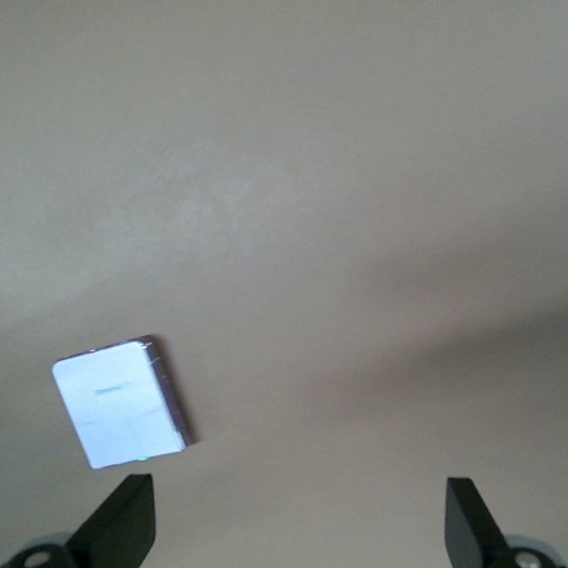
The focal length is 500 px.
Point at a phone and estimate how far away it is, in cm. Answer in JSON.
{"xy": [121, 404], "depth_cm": 34.4}
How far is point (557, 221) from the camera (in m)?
0.315
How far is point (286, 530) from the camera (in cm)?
37.4
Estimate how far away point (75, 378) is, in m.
0.344
